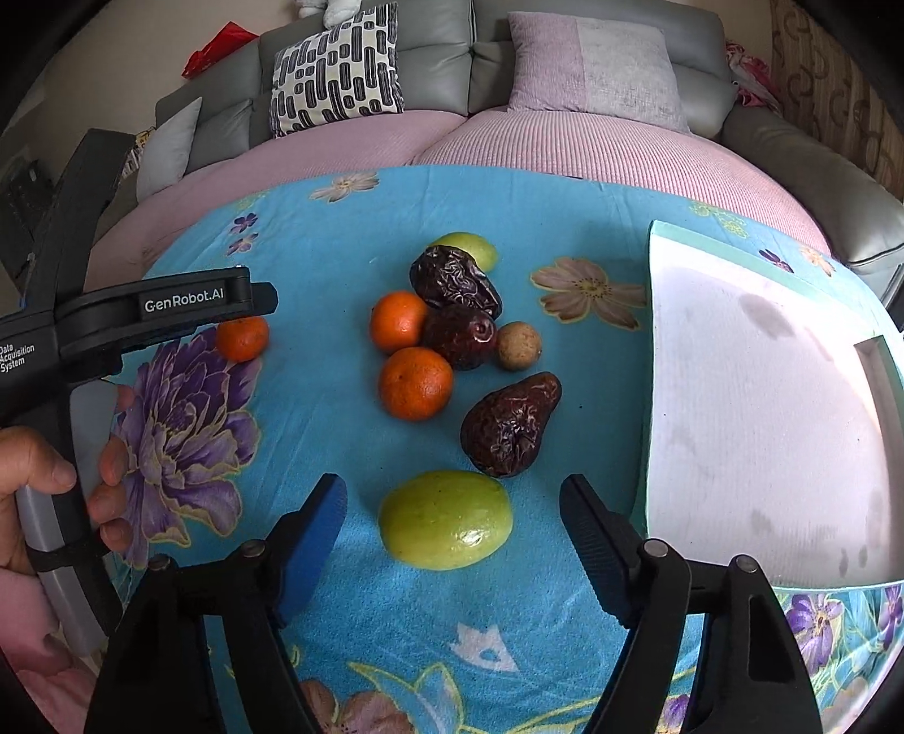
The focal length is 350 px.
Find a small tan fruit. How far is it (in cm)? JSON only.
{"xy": [518, 346], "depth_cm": 16.4}
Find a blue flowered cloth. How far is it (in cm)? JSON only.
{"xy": [339, 237], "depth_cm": 28.0}
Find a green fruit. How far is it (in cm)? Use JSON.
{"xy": [447, 520], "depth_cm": 11.2}
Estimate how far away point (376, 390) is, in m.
0.179
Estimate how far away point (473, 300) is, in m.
0.185
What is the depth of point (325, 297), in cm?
23.2
